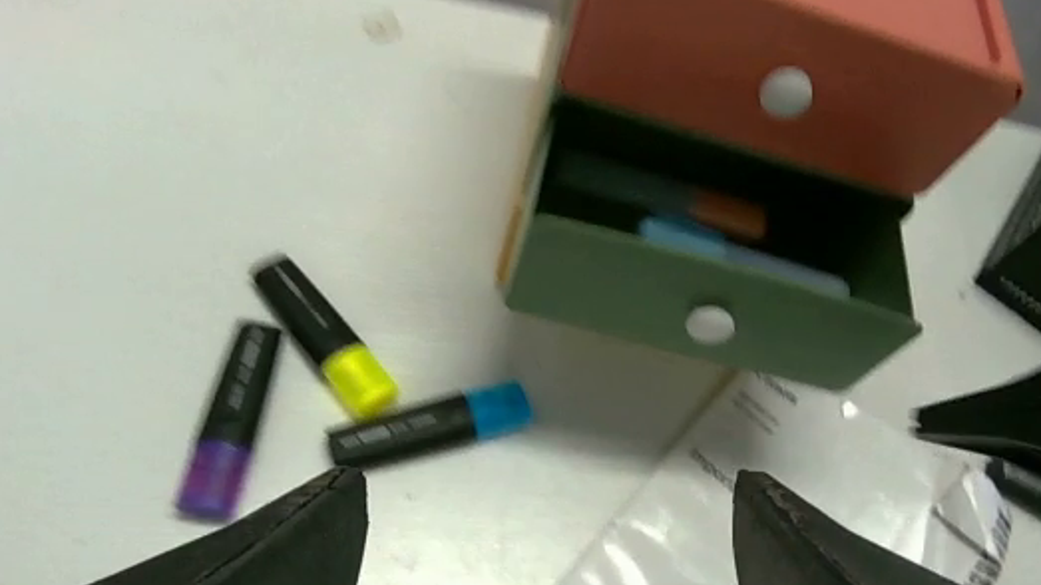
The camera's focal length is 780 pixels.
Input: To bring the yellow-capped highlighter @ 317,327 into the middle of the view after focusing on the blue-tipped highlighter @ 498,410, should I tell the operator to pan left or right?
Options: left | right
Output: left
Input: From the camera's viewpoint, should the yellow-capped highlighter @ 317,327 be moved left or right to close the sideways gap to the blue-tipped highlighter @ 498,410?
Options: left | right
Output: right
